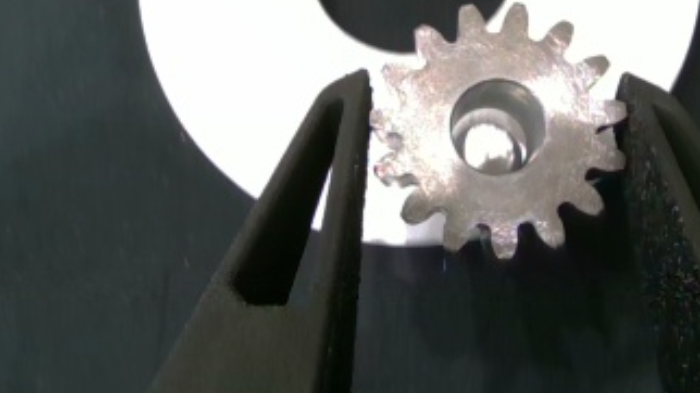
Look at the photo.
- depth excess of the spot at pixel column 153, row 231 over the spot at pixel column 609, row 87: 2.6cm
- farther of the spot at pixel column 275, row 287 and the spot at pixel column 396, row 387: the spot at pixel column 396, row 387
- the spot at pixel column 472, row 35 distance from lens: 11.0cm
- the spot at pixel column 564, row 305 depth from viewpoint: 16.6cm
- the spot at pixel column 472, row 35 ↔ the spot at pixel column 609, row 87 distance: 6.2cm
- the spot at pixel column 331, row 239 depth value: 8.6cm
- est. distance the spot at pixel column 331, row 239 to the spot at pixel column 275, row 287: 1.0cm
